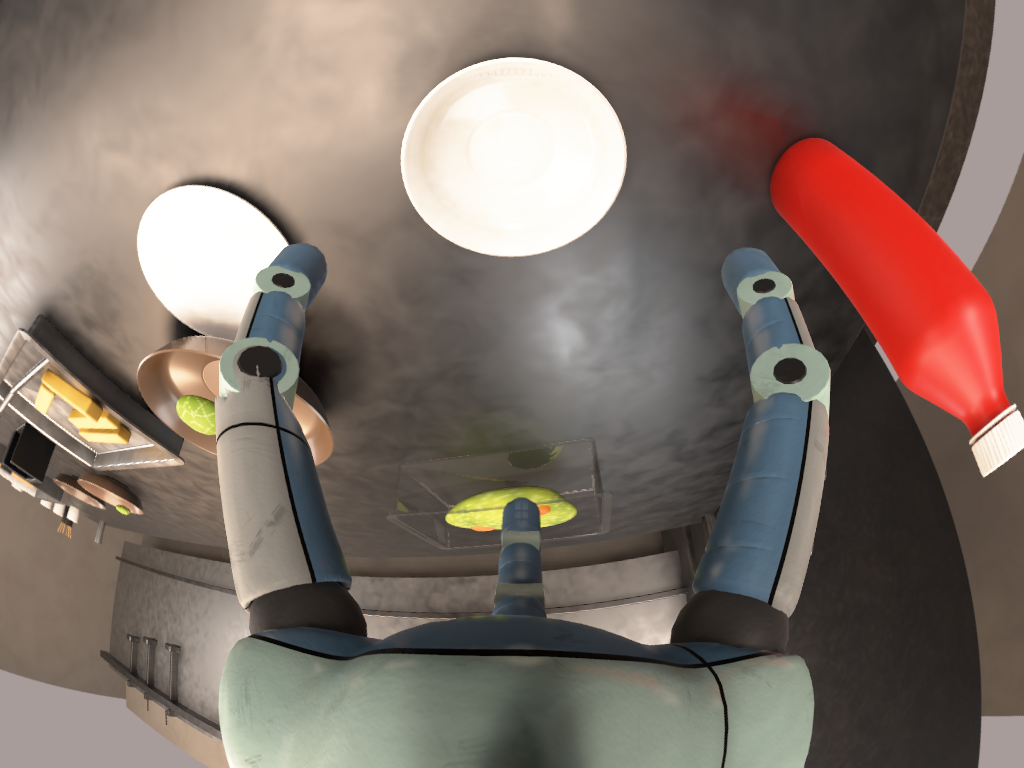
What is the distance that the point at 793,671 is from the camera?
3.1 centimetres

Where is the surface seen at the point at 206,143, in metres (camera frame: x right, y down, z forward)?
(-0.213, -0.168, 0.178)

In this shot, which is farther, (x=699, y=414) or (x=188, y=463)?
(x=188, y=463)

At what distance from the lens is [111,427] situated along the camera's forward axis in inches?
16.44

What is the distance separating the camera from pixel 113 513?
1.154m

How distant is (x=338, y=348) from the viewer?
36.5 cm

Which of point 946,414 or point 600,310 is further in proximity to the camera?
point 946,414

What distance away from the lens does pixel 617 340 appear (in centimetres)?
37.8

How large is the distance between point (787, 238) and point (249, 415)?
385mm

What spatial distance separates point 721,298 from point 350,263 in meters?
0.333

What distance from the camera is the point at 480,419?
1.596 ft

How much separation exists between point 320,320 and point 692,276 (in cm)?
33.9

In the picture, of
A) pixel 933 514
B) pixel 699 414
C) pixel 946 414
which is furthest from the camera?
pixel 946 414

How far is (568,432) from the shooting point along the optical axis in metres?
0.527

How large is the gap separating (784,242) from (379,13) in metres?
0.354

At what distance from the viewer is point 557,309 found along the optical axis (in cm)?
34.1

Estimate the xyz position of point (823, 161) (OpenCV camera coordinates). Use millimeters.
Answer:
(211, -151, 175)

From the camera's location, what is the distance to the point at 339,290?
30.6 centimetres

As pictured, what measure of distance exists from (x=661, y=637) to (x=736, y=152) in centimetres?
166.6

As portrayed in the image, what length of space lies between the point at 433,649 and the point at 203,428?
1.414ft

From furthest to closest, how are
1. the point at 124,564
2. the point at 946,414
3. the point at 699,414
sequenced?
the point at 124,564, the point at 946,414, the point at 699,414

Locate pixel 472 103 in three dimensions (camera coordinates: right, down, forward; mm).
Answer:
(-23, -161, 184)

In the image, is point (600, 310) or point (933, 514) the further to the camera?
point (933, 514)
